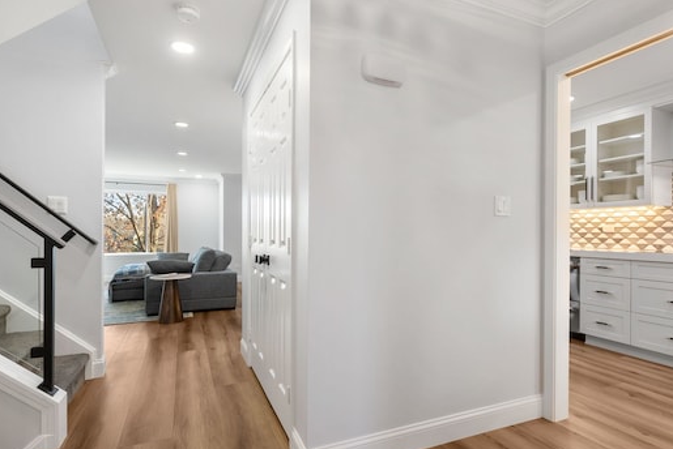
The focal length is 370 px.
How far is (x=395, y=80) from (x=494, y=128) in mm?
706

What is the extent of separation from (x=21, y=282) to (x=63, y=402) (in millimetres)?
763

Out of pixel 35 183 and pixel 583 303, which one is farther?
pixel 583 303

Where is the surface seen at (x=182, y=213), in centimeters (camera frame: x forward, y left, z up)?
(960, 389, 27)

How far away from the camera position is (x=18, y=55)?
2813 mm

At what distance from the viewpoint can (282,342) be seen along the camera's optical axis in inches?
82.7

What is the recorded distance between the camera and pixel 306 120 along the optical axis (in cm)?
173

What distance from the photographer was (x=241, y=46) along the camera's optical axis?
110 inches

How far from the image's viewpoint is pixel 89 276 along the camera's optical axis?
2.98 m

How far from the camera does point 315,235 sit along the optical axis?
1.70 metres

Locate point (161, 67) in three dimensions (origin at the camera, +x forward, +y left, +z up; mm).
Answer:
(3168, 1441, 1297)

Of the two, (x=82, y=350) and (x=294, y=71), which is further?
(x=82, y=350)

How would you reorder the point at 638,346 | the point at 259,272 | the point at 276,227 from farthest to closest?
the point at 638,346 → the point at 259,272 → the point at 276,227

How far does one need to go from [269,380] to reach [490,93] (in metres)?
2.22

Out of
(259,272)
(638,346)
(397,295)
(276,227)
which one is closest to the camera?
(397,295)

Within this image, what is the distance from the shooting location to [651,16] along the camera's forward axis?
5.88ft

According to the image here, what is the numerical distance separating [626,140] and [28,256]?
512cm

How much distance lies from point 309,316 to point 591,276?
3424mm

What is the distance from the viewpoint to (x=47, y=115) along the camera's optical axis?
288 cm

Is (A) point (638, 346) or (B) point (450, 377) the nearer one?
(B) point (450, 377)

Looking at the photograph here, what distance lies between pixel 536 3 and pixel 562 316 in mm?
1868

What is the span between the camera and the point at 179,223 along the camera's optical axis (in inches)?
376

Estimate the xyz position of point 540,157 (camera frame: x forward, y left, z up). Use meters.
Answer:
(2.28, -1.25, 0.41)
